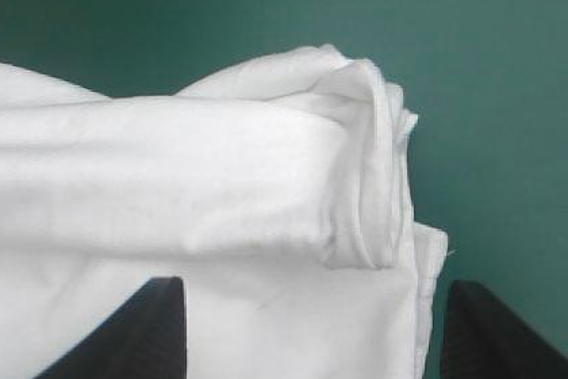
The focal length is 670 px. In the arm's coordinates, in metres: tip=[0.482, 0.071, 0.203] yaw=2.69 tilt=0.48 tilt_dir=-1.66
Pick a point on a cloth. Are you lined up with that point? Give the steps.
Cloth: at (35, 195)
Going straight down, the gripper lands at: (366, 270)
Error right in the image ≈ -0.109 m
Error up in the image ≈ 0.024 m
Image right, in the arm's axes = (cos(yaw), sin(yaw)) = (cos(2.69), sin(2.69)) = (-0.900, 0.436)
Image up, in the arm's axes = (-sin(yaw), cos(yaw)) = (-0.436, -0.900)
Move = error right × image right + error up × image up = -0.109 × (-0.900, 0.436) + 0.024 × (-0.436, -0.900) = (0.088, -0.069) m
Target = tip + move = (0.482, 0.071) + (0.088, -0.069) = (0.570, 0.002) m
Distance to move = √(0.088² + (-0.069)²) = 0.112 m
Lined up (within 0.02 m)? 0.112 ≥ 0.02, so no
